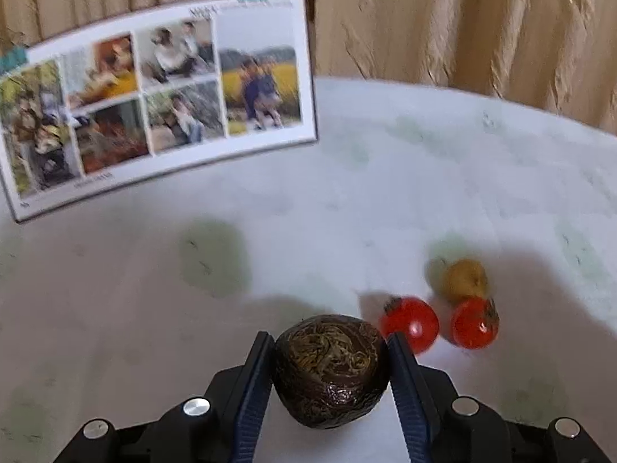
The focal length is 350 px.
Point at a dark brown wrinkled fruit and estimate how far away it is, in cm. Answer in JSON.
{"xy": [332, 369], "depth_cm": 10.1}
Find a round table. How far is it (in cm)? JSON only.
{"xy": [505, 171], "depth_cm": 30.2}
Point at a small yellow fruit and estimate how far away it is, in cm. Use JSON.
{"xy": [465, 278], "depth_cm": 18.1}
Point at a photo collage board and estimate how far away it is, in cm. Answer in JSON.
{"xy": [153, 103], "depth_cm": 23.6}
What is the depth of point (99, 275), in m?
0.188
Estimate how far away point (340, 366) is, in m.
0.102
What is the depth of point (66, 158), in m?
0.218
